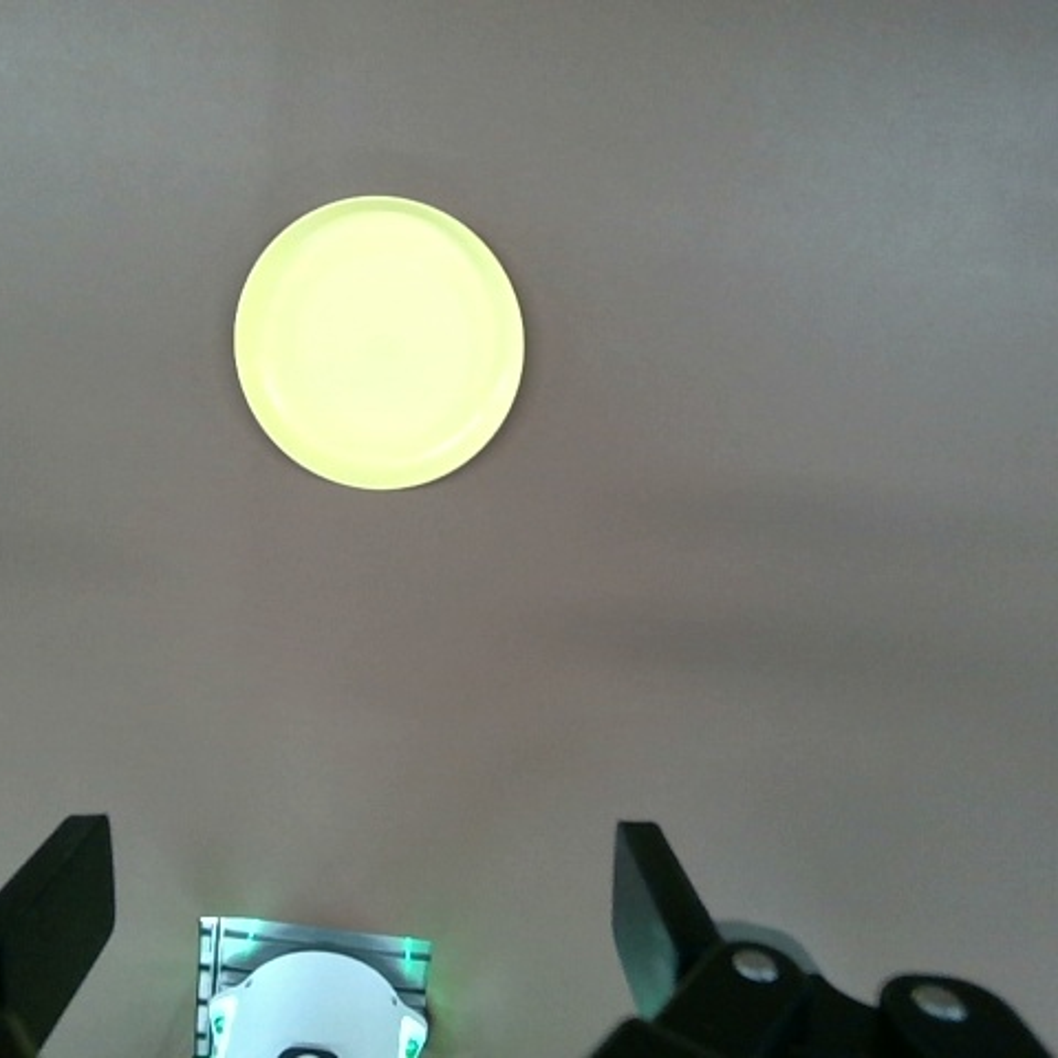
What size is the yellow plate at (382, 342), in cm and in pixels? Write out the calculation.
Actual span ≈ 18.7 cm
Edges: (379, 197), (379, 488)
Apparent span = 488 − 197 = 291 px
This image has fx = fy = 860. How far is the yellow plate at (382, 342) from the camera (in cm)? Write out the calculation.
Depth = focal length × actual span / apparent span = 860 × 18.7 / 291 = 55.3 cm
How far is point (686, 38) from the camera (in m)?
0.505
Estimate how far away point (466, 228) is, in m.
0.535
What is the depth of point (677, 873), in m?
0.128
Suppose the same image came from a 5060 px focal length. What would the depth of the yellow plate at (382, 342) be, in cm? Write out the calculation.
Depth = focal length × actual span / apparent span = 5060 × 18.7 / 291 = 325.2 cm
